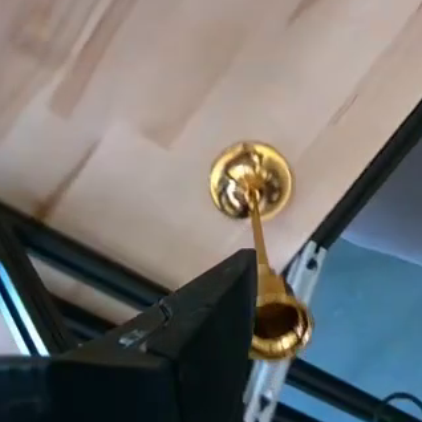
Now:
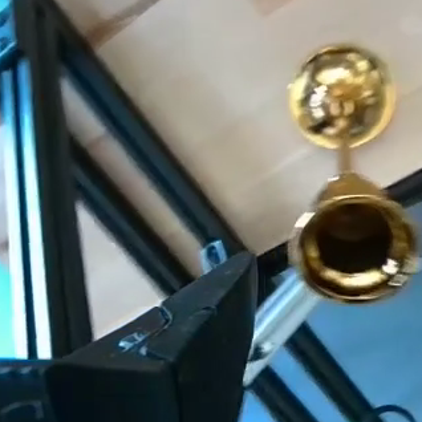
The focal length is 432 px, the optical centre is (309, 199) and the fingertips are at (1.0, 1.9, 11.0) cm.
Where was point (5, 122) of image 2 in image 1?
[1, 310]
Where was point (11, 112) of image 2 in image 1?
[2, 301]
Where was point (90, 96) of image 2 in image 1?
[57, 261]
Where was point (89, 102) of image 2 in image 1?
[57, 266]
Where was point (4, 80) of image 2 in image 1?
out of view
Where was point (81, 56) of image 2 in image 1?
[38, 234]
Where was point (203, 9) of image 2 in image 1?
[119, 163]
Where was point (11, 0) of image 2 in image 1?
out of view
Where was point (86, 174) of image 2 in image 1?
[77, 320]
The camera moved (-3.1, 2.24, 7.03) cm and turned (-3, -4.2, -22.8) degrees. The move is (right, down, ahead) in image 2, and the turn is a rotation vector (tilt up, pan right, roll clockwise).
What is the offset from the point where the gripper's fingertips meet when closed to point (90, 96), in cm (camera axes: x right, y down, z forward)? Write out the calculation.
Same point in image 1: (57, 261)
Lens distortion: small
Without the rotation = (57, 261) rotated by (3, 4.2, 22.8) degrees = (97, 145)
Parallax in y = 145 - 96 = 49 px
Pixels from centre = 145 - 199 = -54 px
Depth = (focal length * move down - pixels from centre * move ahead) / parallax = (432 * 2.24 - (-54) * 7.03) / 49 = (967.68 - (-379.62)) / 49 = 1347.3 / 49 = 27.5 cm
Right of the camera: about -14.0 cm
Down from the camera: about -6.7 cm
Offset = (right, down, depth) - fingertips = (-14.0, -6.7, 27.5) - (1.0, 1.9, 11.0) = (-15.0, -8.6, 16.5) cm
Between the fingers? no
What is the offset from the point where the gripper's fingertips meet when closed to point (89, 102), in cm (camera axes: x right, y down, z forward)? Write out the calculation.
Same point in image 1: (57, 266)
Lens distortion: small
Without the rotation = (57, 266) rotated by (3, 4.2, 22.8) degrees = (96, 149)
Parallax in y = 149 - 102 = 47 px
Pixels from centre = 149 - 199 = -50 px
Depth = (focal length * move down - pixels from centre * move ahead) / parallax = (432 * 2.24 - (-50) * 7.03) / 47 = (967.68 - (-351.5)) / 47 = 1319.18 / 47 = 28.1 cm
Right of the camera: about -14.5 cm
Down from the camera: about -6.3 cm
Offset = (right, down, depth) - fingertips = (-14.5, -6.3, 28.1) - (1.0, 1.9, 11.0) = (-15.5, -8.2, 17.1) cm
Between the fingers? no
